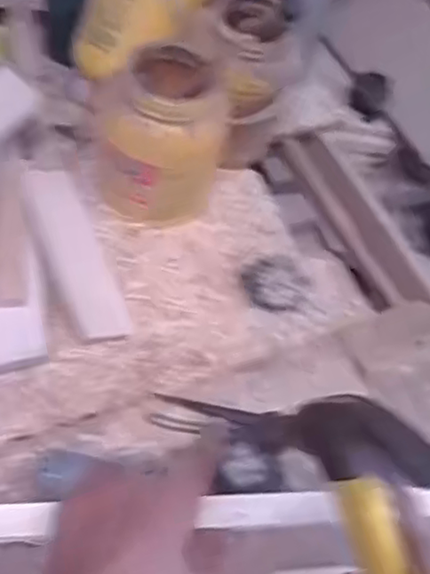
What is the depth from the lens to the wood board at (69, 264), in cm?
80.8
